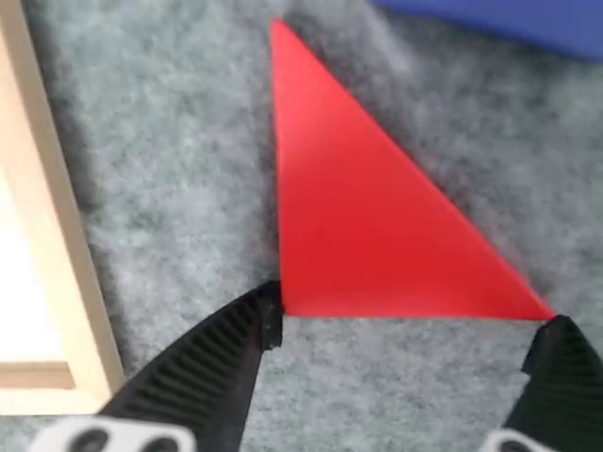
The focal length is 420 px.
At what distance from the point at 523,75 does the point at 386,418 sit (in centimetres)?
10.5

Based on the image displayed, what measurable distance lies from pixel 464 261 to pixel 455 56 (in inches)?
1.80

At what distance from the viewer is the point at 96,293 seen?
11.5cm

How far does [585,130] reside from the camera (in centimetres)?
9.6

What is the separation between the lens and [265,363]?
0.13 m

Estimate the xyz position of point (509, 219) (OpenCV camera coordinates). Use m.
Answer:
(0.049, -0.002, 0.106)

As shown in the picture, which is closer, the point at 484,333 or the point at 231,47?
the point at 231,47

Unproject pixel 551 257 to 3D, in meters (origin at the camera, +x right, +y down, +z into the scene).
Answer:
(0.062, 0.008, 0.109)

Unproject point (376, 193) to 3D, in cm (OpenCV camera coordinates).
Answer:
(1.5, -0.7, 9.4)

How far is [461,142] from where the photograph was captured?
3.86 inches

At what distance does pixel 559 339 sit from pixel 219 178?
89 mm

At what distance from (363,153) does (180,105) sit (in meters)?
0.04

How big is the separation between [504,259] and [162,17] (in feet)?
0.32

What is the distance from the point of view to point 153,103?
3.82 inches

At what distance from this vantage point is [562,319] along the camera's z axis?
108 millimetres

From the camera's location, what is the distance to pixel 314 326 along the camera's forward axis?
12.1 centimetres

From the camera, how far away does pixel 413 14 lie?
8.7cm

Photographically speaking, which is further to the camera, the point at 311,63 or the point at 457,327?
the point at 457,327

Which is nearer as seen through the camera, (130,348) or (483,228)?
(483,228)

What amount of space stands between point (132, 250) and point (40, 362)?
50 millimetres

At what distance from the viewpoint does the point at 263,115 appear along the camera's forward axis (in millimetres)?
97
